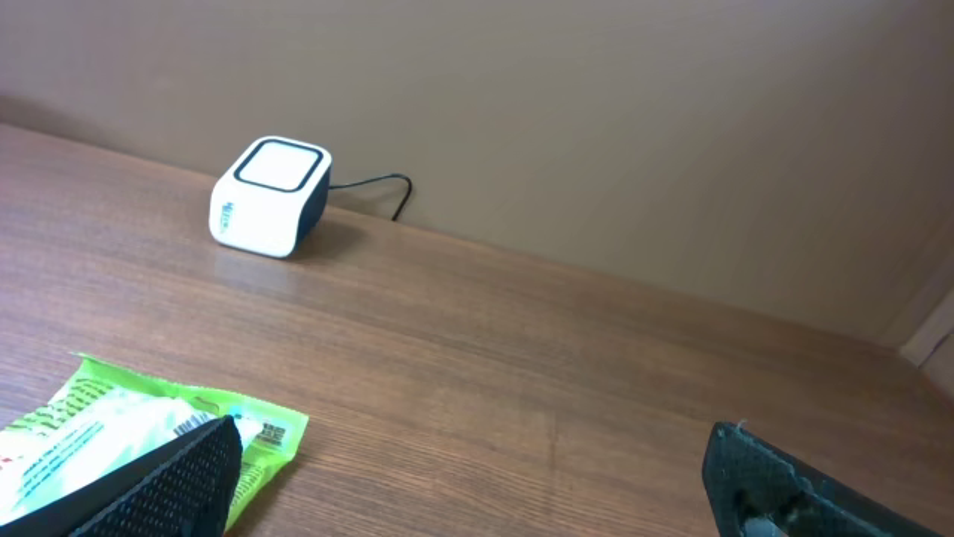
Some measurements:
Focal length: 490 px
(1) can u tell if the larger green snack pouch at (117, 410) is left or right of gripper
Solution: left
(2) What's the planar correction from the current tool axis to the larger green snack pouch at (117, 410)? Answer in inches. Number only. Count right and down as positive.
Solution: [-7.4, 4.0]
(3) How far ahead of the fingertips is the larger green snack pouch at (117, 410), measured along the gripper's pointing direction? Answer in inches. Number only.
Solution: 4.9
